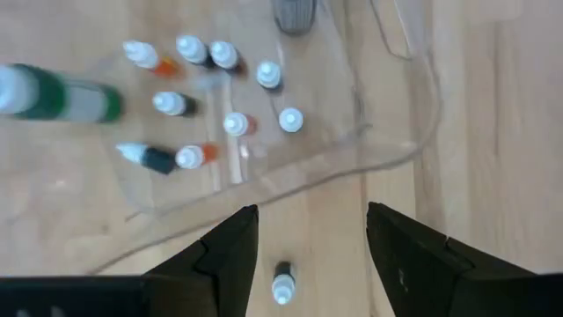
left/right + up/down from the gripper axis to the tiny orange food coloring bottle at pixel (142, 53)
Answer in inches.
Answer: left: 4.5 inches, up: 2.3 inches
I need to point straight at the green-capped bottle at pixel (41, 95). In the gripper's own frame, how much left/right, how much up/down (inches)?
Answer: left: 6.2 inches, up: 1.4 inches
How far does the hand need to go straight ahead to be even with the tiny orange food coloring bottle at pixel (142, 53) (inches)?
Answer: 4.8 inches
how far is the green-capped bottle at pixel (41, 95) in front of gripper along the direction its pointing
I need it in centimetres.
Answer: 7.9 centimetres
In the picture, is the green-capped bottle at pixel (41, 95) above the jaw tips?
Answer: yes
